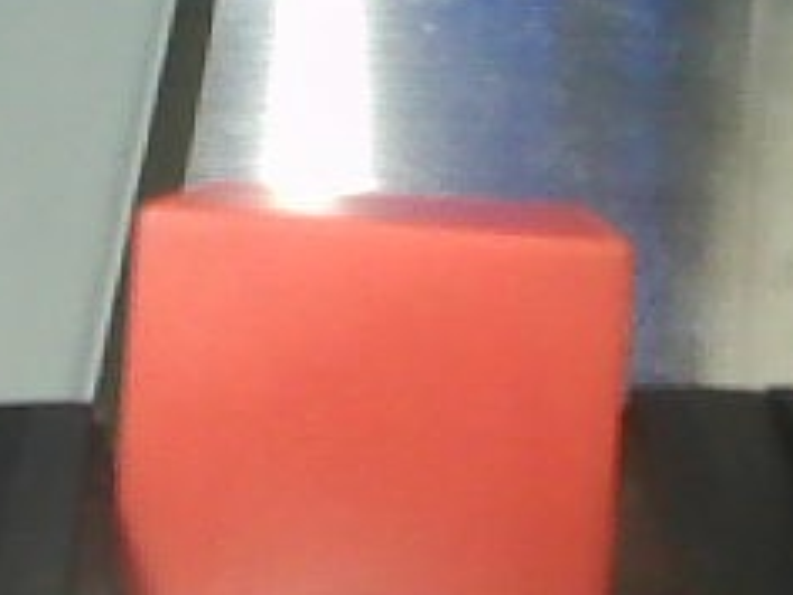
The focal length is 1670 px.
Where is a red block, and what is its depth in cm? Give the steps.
Pixel: (371, 408)
Endpoints: (119, 448), (615, 479)
Size in the image = √((615 − 119)² + (479 − 448)²) = 497 px
Physical size ≈ 3.1 cm
Distance = focal length × physical size ÷ size in the image = 1670 × 3.1 ÷ 497 = 10.4 cm
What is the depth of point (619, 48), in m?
0.345
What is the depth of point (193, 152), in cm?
33.7
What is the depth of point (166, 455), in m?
0.103
